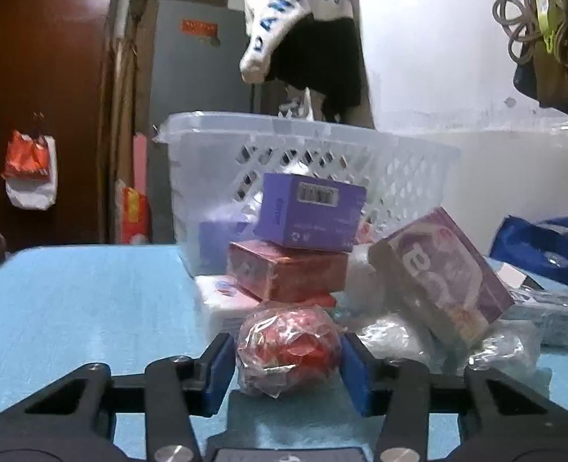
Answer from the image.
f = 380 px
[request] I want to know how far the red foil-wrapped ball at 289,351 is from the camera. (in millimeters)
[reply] 129 millimeters
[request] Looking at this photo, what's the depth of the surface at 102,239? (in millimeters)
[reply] 2276 millimeters
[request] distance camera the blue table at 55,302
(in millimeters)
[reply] 234 millimeters
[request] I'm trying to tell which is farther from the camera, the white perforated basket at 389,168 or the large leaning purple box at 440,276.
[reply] the white perforated basket
